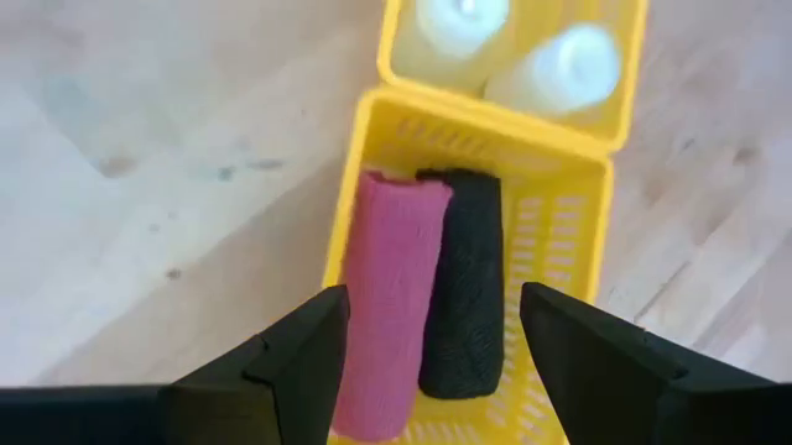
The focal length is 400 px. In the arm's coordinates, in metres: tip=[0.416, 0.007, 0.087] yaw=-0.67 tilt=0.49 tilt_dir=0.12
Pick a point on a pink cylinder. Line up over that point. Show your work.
Pink cylinder: pixel (386, 297)
Spot straight below the gripper: (397, 281)
Offset right in the picture ≈ -0.003 m
Offset up in the picture ≈ -0.005 m
Picture right, in the arm's axes = (cos(yaw), sin(yaw)) = (cos(-0.67), sin(-0.67)) = (0.784, -0.621)
Picture up, in the arm's axes = (-sin(yaw), cos(yaw)) = (0.621, 0.784)
Move = offset right × picture right + offset up × picture up = -0.003 × (0.784, -0.621) + (-0.005) × (0.621, 0.784) = (-0.005, -0.002) m
Goal = tip + move = (0.416, 0.007) + (-0.005, -0.002) = (0.411, 0.005) m
Length of the move = √((-0.005)² + (-0.002)²) = 0.005 m
Lined up before moving (within 0.02 m)? 0.005 < 0.02, so yes
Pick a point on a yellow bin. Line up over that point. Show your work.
Yellow bin: pixel (594, 249)
Spot straight below the gripper: (397, 281)
Offset right in the picture ≈ 0.083 m
Offset up in the picture ≈ 0.010 m
Picture right, in the arm's axes = (cos(yaw), sin(yaw)) = (cos(-0.67), sin(-0.67)) = (0.784, -0.621)
Picture up, in the arm's axes = (-sin(yaw), cos(yaw)) = (0.621, 0.784)
Move = offset right × picture right + offset up × picture up = 0.083 × (0.784, -0.621) + 0.010 × (0.621, 0.784) = (0.071, -0.044) m
Goal = tip + move = (0.416, 0.007) + (0.071, -0.044) = (0.487, -0.037) m
Length of the move = √(0.071² + (-0.044)²) = 0.084 m
Lined up before moving (within 0.02 m)? 0.084 ≥ 0.02, so no
